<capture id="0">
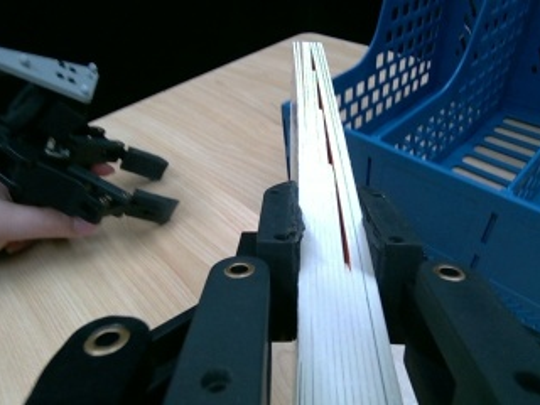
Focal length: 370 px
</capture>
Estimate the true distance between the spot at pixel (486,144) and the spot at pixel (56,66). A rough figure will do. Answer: roughly 38cm
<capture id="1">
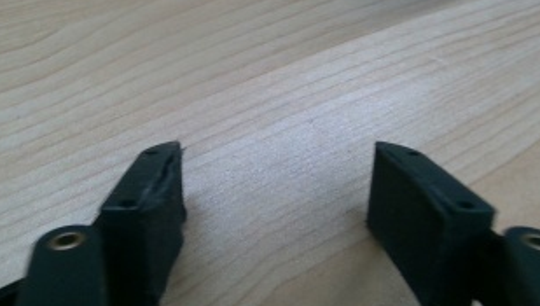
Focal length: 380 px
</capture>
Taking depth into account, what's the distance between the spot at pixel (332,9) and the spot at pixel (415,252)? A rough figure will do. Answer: roughly 11cm
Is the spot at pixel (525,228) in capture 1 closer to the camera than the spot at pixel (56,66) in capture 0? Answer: yep
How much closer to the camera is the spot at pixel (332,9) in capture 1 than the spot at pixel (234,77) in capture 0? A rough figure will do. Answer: 40cm
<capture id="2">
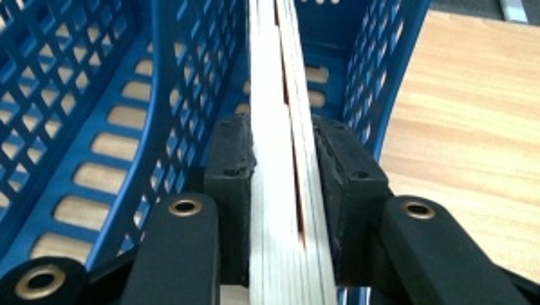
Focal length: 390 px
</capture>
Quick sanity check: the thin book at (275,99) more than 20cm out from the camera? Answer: nope
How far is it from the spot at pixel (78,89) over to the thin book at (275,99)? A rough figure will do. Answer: roughly 19cm
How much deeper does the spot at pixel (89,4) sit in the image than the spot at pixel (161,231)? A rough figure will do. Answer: roughly 17cm
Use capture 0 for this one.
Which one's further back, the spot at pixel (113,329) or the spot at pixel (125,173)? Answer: the spot at pixel (125,173)
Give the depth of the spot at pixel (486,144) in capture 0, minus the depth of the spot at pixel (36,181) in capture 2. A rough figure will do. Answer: 14cm
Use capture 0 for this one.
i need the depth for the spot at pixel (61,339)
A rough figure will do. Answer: roughly 26cm
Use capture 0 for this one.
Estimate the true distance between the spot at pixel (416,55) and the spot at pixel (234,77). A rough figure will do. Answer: roughly 27cm
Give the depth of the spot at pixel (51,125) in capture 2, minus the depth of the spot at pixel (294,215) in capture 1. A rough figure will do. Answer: 13cm
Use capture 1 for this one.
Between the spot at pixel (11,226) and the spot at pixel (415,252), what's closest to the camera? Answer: the spot at pixel (415,252)
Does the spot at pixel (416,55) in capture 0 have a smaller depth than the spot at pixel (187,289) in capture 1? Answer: nope
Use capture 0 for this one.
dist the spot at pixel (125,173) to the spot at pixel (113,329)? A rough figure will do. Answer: roughly 36cm
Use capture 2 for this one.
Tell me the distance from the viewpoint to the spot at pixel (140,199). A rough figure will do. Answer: roughly 14cm
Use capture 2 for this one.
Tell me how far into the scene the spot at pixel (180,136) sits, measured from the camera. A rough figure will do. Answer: roughly 18cm
